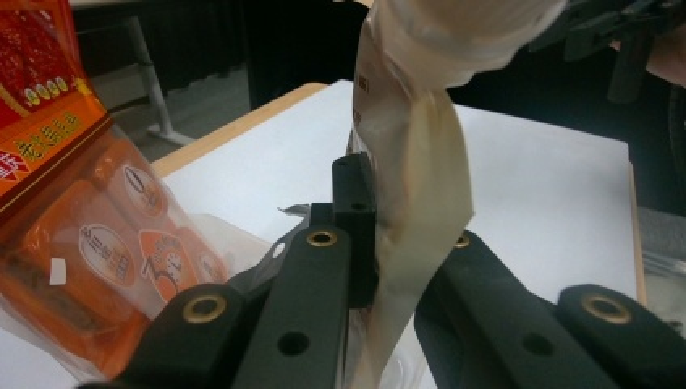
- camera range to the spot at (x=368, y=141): 8.8 cm
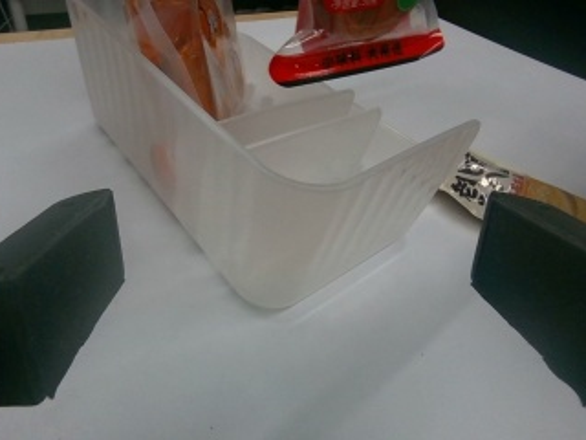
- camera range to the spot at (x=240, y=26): 49.4 cm
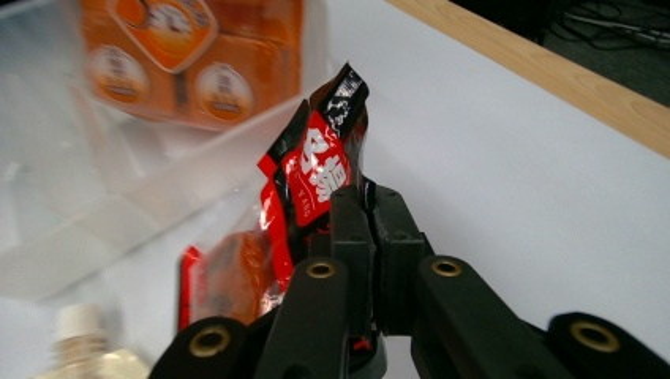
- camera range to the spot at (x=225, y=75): 20.8 cm
